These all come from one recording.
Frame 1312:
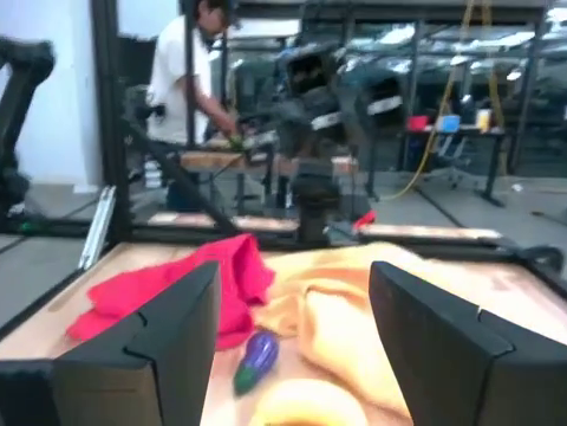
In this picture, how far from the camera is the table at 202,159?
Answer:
The distance from the camera to the table at 202,159 is 68.2 in.
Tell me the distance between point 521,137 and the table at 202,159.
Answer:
Measured point to point, point 521,137 and the table at 202,159 are 157.7 in apart.
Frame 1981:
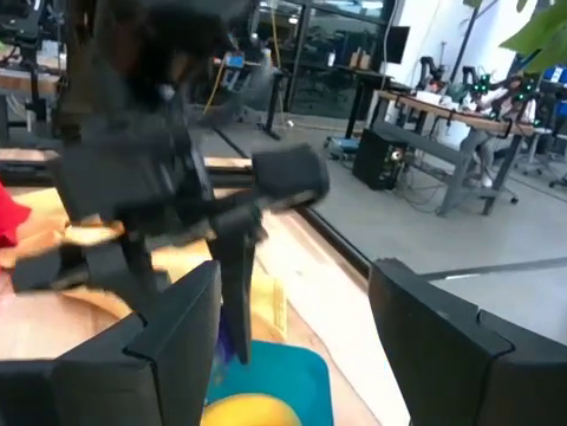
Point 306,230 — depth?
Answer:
The range from the camera to point 306,230 is 25.4 in.
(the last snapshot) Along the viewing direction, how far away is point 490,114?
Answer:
Seen from the camera, point 490,114 lies at a depth of 129.8 in.
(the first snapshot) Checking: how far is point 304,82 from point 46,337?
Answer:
The distance of point 304,82 from point 46,337 is about 16.1 in.
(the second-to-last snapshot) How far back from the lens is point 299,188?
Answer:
Point 299,188 appears at a camera distance of 26.6 in.
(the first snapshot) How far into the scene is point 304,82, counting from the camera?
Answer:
From where the picture was taken, point 304,82 is about 15.7 in away.
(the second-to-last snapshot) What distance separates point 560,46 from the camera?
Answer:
Point 560,46 appears at a camera distance of 159.8 in.
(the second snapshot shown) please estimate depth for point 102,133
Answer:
In camera coordinates, point 102,133 has a depth of 6.2 in.
